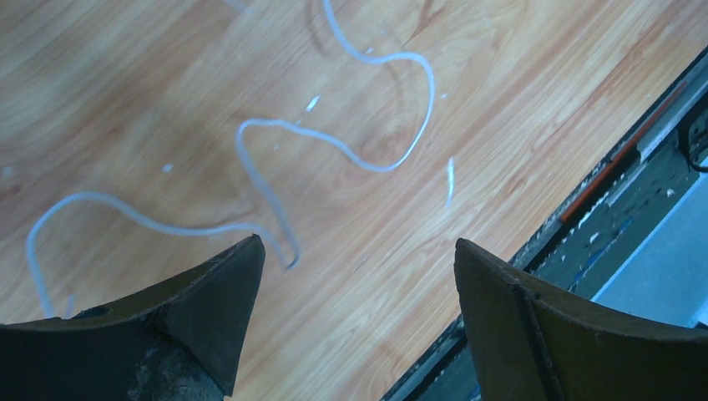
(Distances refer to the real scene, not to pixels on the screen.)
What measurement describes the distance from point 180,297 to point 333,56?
0.418 ft

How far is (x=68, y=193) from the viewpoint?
5.53 inches

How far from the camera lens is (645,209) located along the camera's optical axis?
36.5 centimetres

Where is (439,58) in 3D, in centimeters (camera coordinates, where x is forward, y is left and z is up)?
(19.4, -4.3, 7.9)

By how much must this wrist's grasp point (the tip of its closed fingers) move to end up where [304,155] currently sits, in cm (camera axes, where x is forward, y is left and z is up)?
(3.1, 2.7, 4.1)

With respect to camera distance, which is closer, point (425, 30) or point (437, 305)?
point (425, 30)

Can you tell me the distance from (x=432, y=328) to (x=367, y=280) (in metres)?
0.090

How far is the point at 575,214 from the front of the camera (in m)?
0.322

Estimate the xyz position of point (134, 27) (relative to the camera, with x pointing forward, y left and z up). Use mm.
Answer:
(130, 83, 65)

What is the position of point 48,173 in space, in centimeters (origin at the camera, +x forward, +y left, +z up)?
(13.5, 11.8, 1.2)

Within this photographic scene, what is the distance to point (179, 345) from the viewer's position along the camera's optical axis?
8.0 centimetres

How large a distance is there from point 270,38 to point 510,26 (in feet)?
0.463

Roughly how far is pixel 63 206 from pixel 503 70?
234 mm

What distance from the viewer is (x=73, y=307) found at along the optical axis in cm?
15.7

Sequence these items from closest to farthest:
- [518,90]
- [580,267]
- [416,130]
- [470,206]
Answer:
[416,130] < [518,90] < [470,206] < [580,267]

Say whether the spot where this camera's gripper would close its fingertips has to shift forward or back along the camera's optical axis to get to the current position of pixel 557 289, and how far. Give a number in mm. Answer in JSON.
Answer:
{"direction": "back", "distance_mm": 55}

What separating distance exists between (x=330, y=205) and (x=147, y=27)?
0.112 meters

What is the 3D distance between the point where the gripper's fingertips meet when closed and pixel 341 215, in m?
0.057

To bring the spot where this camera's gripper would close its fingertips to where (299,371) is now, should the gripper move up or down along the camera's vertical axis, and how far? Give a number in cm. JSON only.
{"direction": "down", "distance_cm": 9.2}

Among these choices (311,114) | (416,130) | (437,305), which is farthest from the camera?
(437,305)

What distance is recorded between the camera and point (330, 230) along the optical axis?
0.205m

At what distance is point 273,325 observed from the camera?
8.33 inches

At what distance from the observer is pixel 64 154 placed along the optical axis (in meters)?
0.135

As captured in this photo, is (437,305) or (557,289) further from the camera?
(437,305)

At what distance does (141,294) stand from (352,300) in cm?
16.0

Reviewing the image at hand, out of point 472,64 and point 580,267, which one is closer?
point 472,64

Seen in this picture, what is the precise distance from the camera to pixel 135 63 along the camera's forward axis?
135 mm
